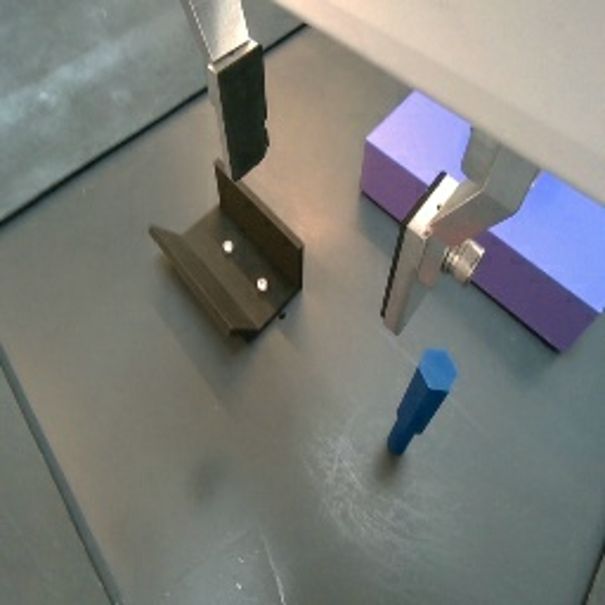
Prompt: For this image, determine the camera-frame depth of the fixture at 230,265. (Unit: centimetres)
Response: 36.5 centimeters.

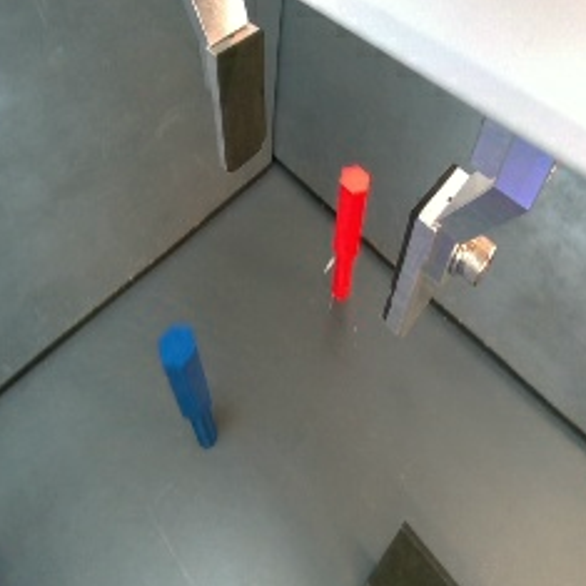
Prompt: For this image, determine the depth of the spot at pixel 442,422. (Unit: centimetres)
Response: 30.6 centimeters.

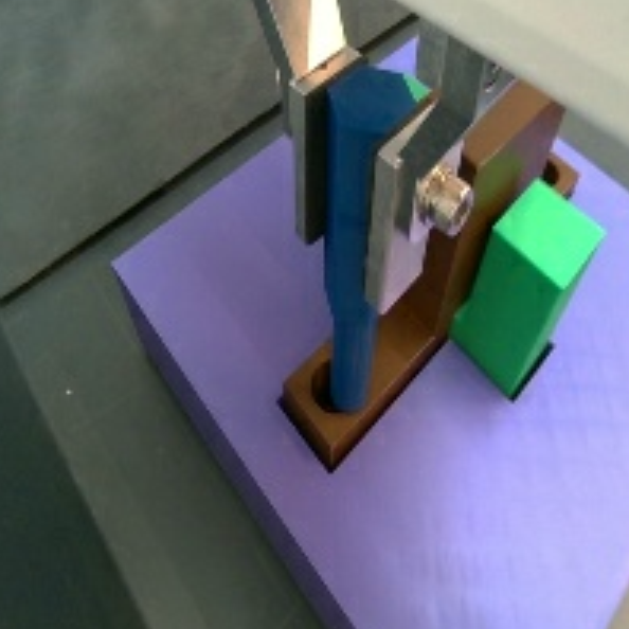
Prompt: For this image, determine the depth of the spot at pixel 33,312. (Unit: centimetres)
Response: 29.9 centimeters.

